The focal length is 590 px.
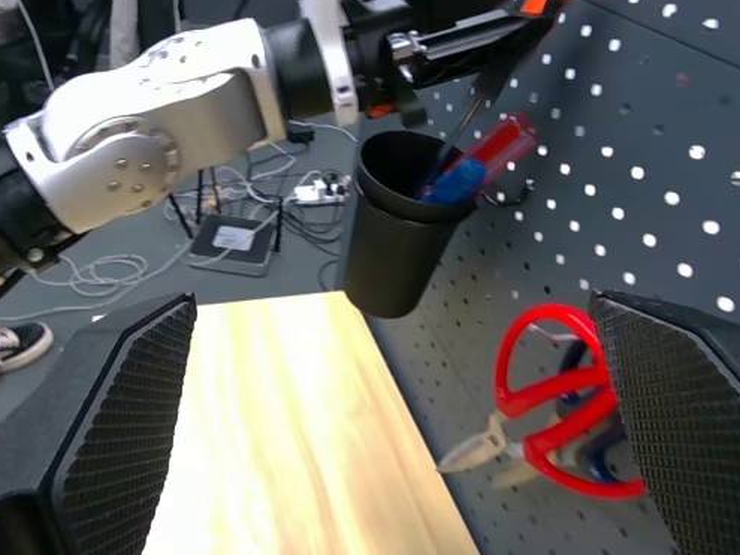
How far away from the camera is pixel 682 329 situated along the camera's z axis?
0.08 metres

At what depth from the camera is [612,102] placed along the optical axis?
11.32 inches

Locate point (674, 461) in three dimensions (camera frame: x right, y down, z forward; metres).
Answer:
(0.042, 0.026, 0.085)

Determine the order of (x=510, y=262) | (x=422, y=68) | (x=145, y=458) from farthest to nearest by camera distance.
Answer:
(x=510, y=262)
(x=422, y=68)
(x=145, y=458)

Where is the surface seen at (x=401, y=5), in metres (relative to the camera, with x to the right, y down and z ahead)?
(0.014, -0.124, 0.263)

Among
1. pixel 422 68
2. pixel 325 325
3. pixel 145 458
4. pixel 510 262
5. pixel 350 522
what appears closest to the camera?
pixel 145 458

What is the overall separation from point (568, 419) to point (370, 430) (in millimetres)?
290

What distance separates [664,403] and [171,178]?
0.23 meters

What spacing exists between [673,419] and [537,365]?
0.955ft

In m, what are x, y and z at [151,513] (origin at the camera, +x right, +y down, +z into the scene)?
(-0.030, 0.033, 0.080)

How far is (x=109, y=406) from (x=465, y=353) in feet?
1.33

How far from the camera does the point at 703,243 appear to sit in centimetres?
25.0

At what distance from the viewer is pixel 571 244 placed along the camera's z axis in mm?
324

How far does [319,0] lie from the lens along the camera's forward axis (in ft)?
0.78

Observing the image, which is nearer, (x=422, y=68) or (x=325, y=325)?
(x=422, y=68)

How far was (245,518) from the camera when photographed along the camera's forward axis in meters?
0.46

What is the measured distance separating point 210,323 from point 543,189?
0.40 m

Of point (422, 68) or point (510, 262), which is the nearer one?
point (422, 68)

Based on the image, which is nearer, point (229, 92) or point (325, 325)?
point (229, 92)

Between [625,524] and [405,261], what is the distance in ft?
0.60

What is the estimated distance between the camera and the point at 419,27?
30.3 centimetres

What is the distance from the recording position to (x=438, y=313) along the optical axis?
0.50 m

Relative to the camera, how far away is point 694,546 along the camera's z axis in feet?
0.27
